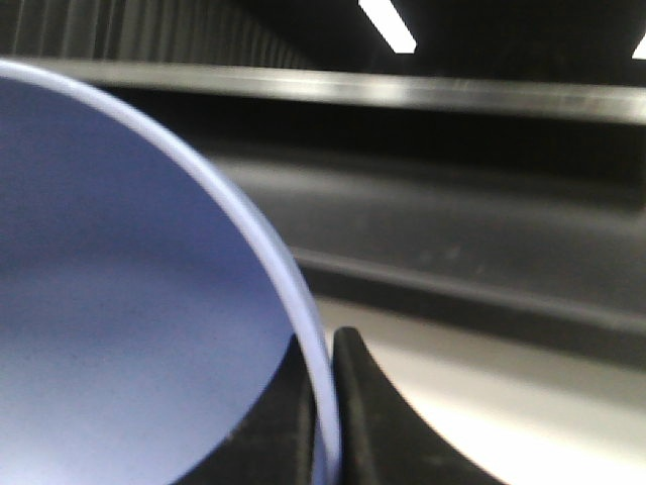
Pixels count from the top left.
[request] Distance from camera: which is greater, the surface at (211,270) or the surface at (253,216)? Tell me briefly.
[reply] The surface at (211,270), by depth.
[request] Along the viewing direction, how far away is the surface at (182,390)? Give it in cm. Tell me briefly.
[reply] I'd say 14.6 cm.
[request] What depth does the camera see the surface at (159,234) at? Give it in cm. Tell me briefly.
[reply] I'd say 13.9 cm.
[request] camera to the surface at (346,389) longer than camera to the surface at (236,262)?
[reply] nope
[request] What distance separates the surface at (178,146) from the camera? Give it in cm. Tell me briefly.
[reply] That's 8.9 cm.
